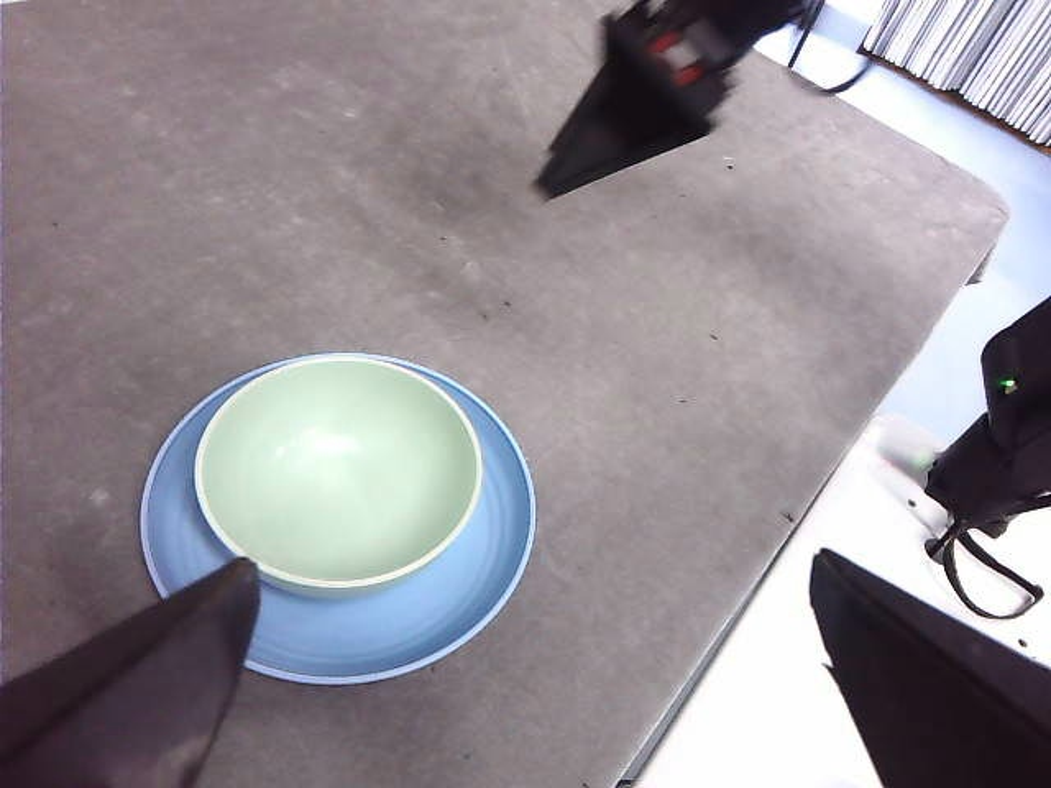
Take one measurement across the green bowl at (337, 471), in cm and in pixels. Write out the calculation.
True size ≈ 14.3 cm
Opposite edges: (203, 510), (475, 434)
Size in pixels = sqrt((475 - 203)^2 + (510 - 434)^2) = 282 px
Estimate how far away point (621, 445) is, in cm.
49.4
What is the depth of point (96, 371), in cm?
44.0
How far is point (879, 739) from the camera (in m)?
0.102
